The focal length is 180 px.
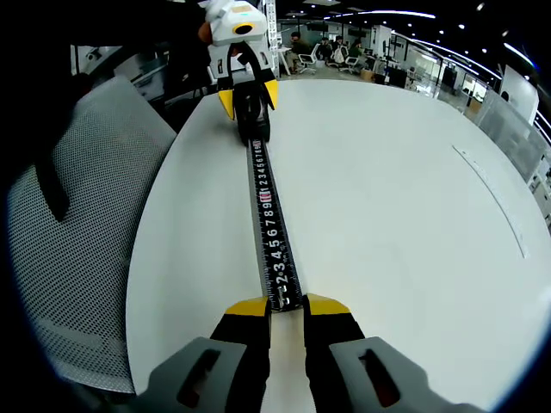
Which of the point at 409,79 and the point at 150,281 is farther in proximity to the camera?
the point at 409,79

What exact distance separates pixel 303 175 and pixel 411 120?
1.167 feet

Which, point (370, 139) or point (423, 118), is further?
point (423, 118)

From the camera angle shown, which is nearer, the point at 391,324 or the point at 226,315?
the point at 226,315

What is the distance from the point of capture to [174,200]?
0.644ft

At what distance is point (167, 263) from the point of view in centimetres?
14.7

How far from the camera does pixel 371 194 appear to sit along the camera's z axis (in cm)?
18.2

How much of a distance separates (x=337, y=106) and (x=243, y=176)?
0.920ft

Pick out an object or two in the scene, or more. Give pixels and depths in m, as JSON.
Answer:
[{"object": "blade", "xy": [272, 234], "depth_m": 0.144}]

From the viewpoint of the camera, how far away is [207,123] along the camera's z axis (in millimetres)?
324

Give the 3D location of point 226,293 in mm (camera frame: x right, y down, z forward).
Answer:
(-44, 66, 130)

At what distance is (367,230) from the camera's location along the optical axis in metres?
0.157

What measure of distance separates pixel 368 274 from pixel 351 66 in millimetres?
5179

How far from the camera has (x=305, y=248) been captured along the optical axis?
0.151 metres

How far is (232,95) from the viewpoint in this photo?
0.713 ft

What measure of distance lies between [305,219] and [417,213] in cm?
12.9

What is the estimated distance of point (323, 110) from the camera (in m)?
0.320

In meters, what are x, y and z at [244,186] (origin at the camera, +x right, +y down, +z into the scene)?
(-0.041, -0.028, 0.200)
